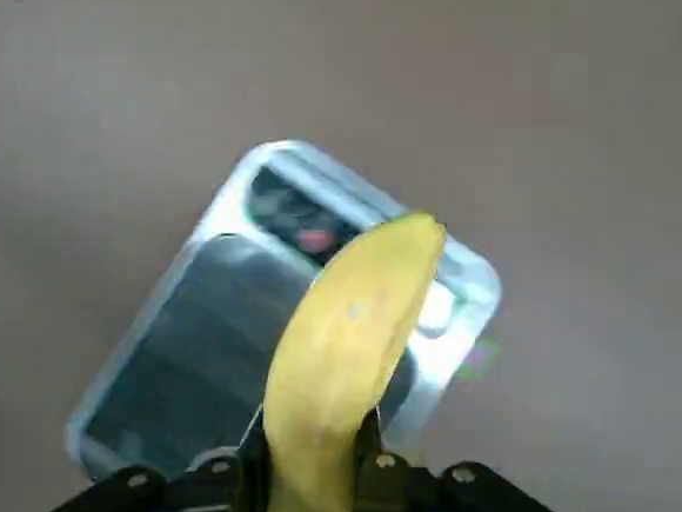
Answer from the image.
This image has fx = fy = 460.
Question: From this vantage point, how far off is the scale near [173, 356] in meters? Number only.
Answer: 0.258

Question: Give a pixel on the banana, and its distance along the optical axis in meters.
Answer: [341, 341], 0.127 meters

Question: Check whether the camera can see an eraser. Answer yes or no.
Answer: No.

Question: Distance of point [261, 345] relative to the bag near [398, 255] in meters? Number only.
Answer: Bag not visible.

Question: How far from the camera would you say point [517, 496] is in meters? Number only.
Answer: 0.094

